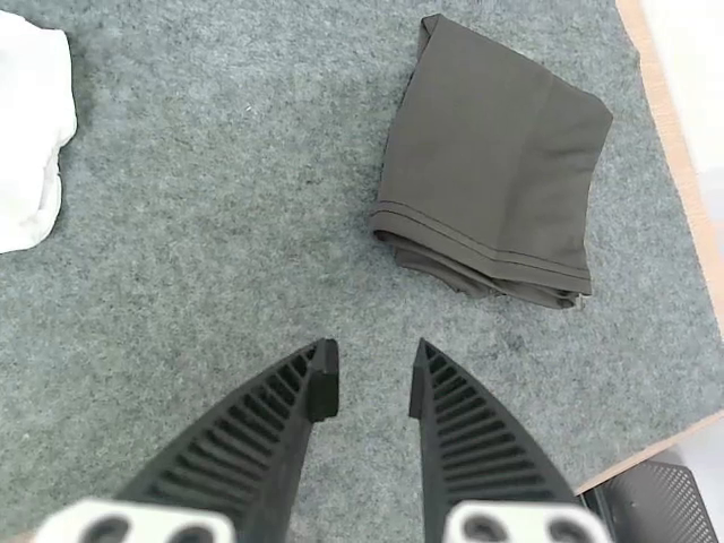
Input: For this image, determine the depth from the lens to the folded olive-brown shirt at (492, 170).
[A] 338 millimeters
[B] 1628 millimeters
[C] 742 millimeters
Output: [A] 338 millimeters
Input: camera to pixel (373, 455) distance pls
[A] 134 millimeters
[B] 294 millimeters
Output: [B] 294 millimeters
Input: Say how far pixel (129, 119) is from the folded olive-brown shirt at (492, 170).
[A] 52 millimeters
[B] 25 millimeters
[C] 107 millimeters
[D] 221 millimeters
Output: [D] 221 millimeters
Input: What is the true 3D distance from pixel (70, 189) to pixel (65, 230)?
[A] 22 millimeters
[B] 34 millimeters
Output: [A] 22 millimeters
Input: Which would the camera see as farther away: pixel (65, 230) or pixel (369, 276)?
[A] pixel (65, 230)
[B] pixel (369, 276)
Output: [B] pixel (369, 276)
